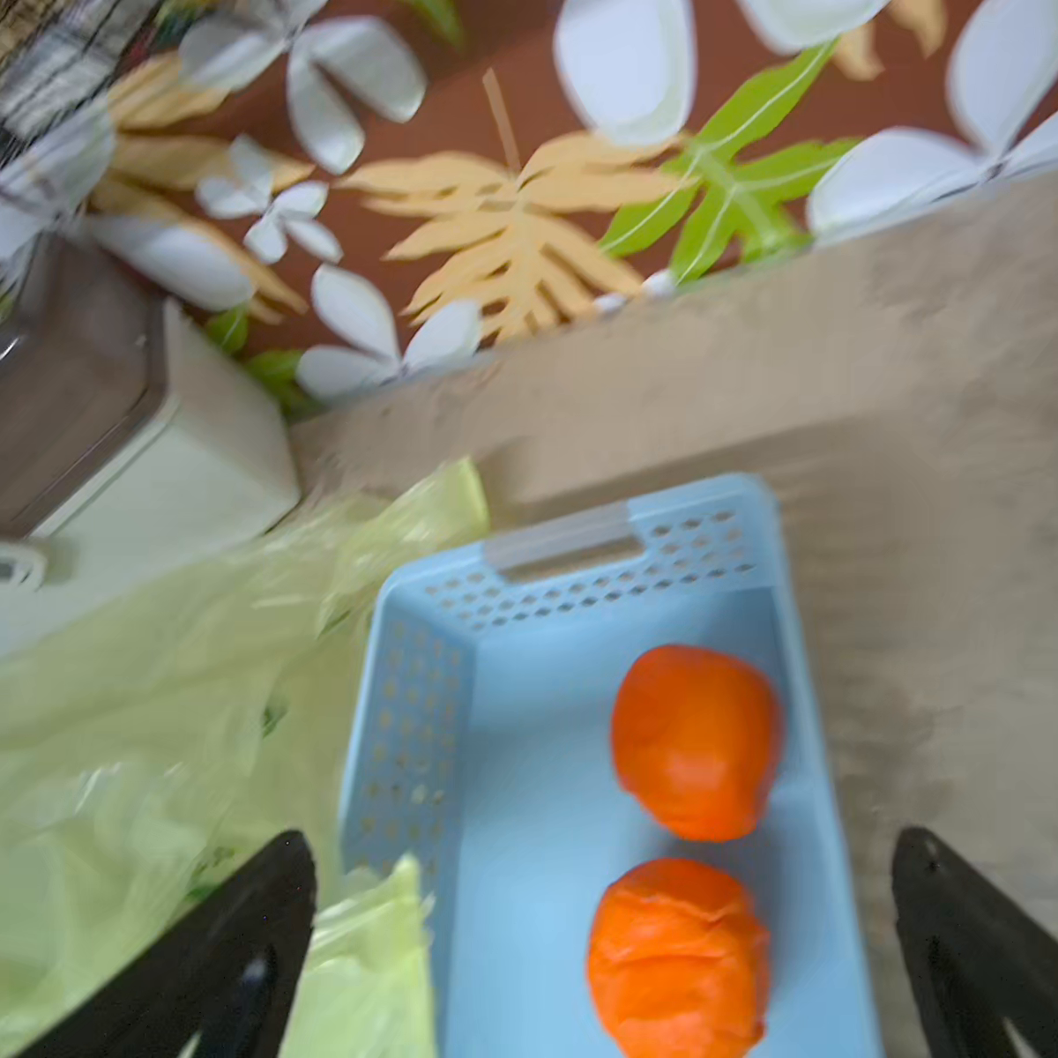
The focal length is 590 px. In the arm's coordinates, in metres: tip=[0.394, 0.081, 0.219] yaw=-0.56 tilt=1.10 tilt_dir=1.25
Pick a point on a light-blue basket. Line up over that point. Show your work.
Light-blue basket: pixel (516, 622)
Spot straight below the gripper: (799, 919)
Offset right in the image ~ -0.137 m
Offset up in the image ~ 0.141 m
Image right, in the arm's axes = (cos(yaw), sin(yaw)) = (cos(-0.56), sin(-0.56)) = (0.847, -0.531)
Image up, in the arm's axes = (-sin(yaw), cos(yaw)) = (0.531, 0.847)
Move = offset right * image right + offset up * image up = -0.137 * (0.847, -0.531) + 0.141 * (0.531, 0.847) = (-0.041, 0.192) m
Goal = tip + move = (0.394, 0.081) + (-0.041, 0.192) = (0.353, 0.273) m
Distance to move = sqrt((-0.041)**2 + 0.192**2) = 0.196 m
Lined up before the move (within 0.02 m)? 0.196 >= 0.02, so no
